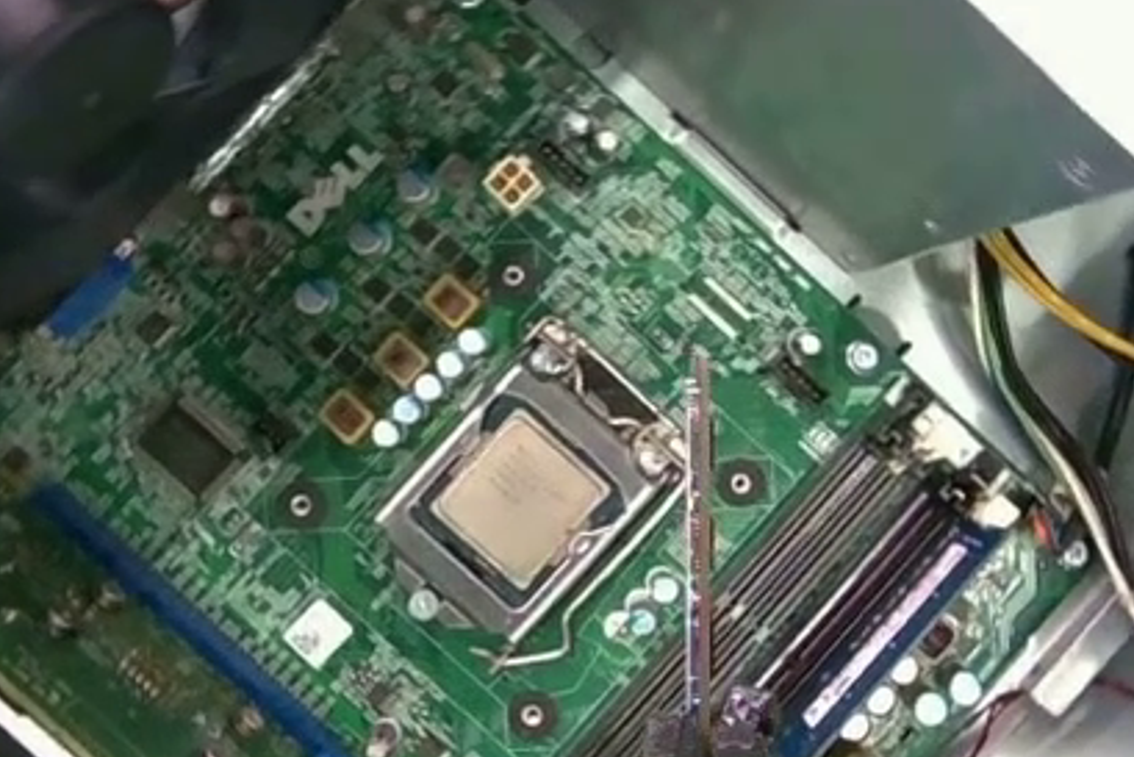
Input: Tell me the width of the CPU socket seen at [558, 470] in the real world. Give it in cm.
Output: My estimate is 7 cm.
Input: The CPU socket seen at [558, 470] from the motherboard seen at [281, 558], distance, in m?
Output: Roughly 0.07 m.
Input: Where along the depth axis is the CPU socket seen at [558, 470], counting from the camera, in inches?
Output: Roughly 10 in from the viewpoint.
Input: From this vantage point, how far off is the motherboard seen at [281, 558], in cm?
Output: The camera is 26 cm from the motherboard seen at [281, 558].
